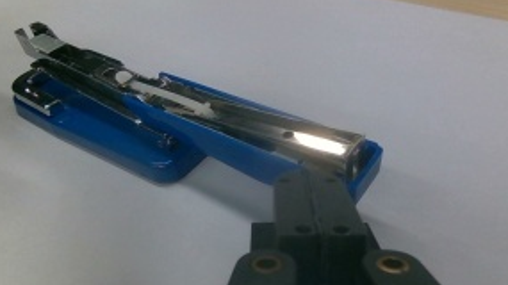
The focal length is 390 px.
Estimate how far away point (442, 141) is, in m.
0.182
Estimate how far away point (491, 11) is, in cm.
31.1
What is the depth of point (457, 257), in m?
0.140
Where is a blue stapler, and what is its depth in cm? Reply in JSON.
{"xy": [155, 122], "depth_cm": 17.2}
